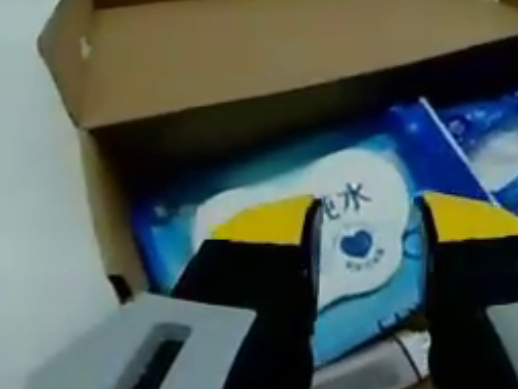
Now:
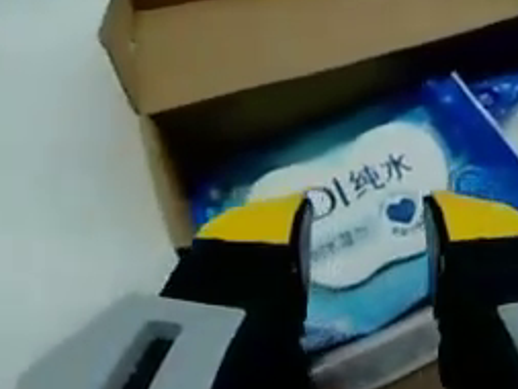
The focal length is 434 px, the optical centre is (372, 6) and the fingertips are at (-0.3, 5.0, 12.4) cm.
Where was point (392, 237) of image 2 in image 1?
[346, 271]
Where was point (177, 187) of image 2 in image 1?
[116, 205]
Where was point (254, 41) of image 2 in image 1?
[215, 52]
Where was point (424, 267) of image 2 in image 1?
[380, 300]
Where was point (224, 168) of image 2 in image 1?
[171, 187]
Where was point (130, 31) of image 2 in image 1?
[85, 32]
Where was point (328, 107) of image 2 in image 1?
[285, 128]
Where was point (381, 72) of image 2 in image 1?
[347, 94]
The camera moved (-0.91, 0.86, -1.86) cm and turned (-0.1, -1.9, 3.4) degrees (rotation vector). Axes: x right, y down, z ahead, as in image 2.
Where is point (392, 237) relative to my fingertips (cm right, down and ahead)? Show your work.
In image 1: (346, 271)
Lens distortion: too large to triangulate
Estimated depth ≈ 19.7 cm
Right of the camera ≈ 1.0 cm
Down from the camera ≈ 11.7 cm
From the fingertips = (right, down, depth) − fingertips = (1.0, 11.7, 19.7) − (-0.3, 5.0, 12.4) = (1.3, 6.7, 7.3) cm
Between the fingers? no
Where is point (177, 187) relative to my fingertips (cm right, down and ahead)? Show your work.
In image 1: (116, 205)
Lens distortion: too large to triangulate
Estimated depth ≈ 16.6 cm
Right of the camera ≈ -8.6 cm
Down from the camera ≈ 8.0 cm
From the fingertips = (right, down, depth) − fingertips = (-8.6, 8.0, 16.6) − (-0.3, 5.0, 12.4) = (-8.3, 3.0, 4.2) cm
Between the fingers? no
